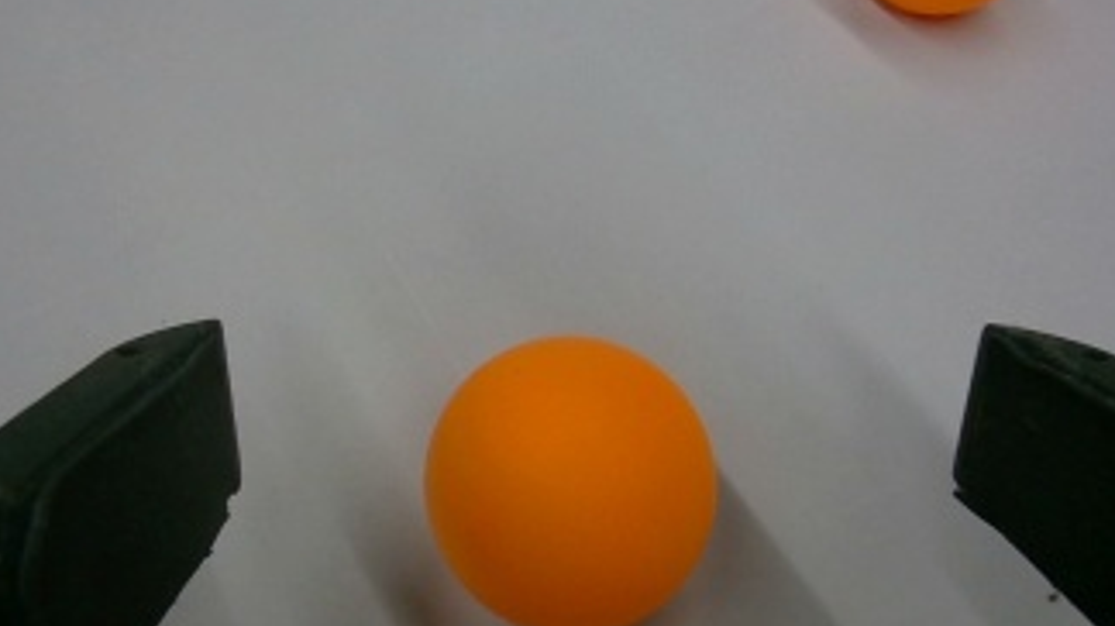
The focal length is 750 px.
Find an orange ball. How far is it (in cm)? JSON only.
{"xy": [572, 466], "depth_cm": 8.7}
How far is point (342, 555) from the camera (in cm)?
11.6
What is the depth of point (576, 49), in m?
0.174
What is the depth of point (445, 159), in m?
0.155
